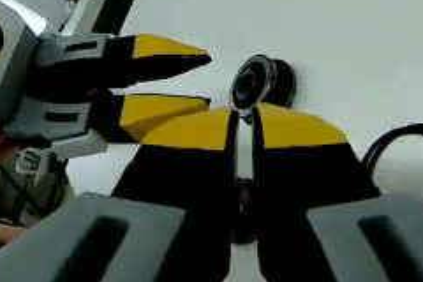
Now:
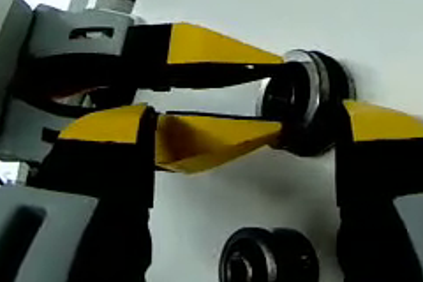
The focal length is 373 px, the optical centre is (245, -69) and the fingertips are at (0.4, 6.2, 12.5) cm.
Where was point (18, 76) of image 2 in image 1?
[28, 77]
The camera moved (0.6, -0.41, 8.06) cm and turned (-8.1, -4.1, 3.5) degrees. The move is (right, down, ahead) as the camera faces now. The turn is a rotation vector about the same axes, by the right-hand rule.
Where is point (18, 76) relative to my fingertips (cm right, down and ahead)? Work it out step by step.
Same point in image 1: (28, 77)
Lens distortion: too large to triangulate
Depth by eye ≈ 13.6 cm
Right of the camera ≈ -10.2 cm
Down from the camera ≈ 6.5 cm
Offset = (right, down, depth) - fingertips = (-10.2, 6.5, 13.6) - (0.4, 6.2, 12.5) = (-10.6, 0.3, 1.1) cm
Would the fingertips close on that exact spot? no
